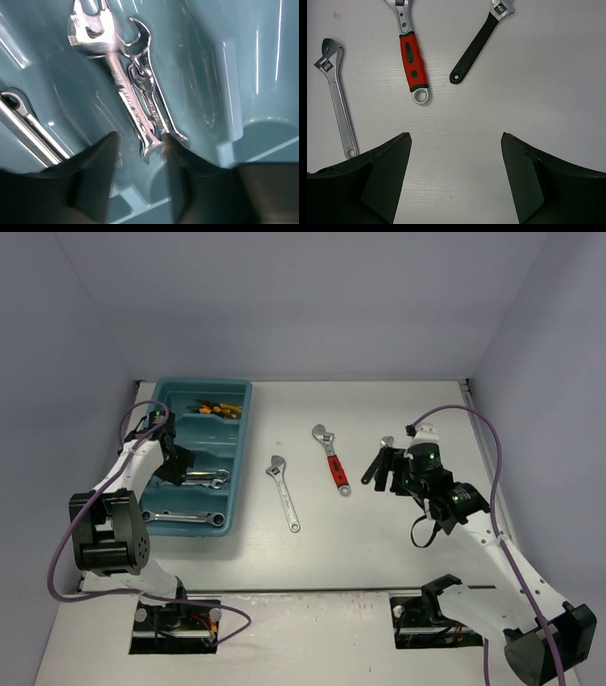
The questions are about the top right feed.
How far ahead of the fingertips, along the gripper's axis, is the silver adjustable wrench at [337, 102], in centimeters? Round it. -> 16 cm.
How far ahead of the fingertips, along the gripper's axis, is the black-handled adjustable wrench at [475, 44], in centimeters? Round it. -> 21 cm.
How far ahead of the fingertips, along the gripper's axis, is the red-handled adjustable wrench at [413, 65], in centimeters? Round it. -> 19 cm.
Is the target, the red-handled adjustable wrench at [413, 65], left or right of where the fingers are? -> Left.
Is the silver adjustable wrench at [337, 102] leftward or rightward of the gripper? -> Left.
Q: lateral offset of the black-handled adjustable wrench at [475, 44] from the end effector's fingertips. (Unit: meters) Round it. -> Right by 0.03 m.
